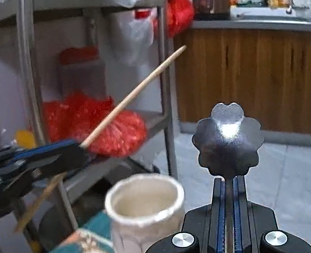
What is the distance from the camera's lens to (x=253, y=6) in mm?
1928

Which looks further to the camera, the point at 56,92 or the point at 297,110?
the point at 297,110

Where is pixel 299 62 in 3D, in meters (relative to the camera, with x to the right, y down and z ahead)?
(0.820, -0.378, 1.388)

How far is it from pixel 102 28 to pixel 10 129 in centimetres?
58.1

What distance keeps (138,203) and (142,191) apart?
16 millimetres

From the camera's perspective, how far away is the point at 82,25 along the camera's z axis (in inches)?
41.16

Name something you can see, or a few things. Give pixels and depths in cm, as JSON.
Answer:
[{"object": "flower-ended metal utensil", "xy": [228, 139], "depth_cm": 10.9}]

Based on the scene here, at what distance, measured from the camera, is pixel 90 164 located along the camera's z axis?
0.724 m

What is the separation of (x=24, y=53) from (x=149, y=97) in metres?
1.105

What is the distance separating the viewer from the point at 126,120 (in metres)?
0.839

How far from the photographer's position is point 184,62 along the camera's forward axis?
1778 millimetres

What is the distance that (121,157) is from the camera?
784 millimetres

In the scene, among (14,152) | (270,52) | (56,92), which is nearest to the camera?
(14,152)

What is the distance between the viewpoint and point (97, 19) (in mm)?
1082

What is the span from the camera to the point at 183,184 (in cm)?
141.1

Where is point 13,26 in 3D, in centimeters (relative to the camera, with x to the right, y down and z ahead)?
(-49.4, -31.2, 77.4)

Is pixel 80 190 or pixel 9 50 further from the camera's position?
pixel 9 50

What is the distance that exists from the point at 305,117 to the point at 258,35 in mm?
589
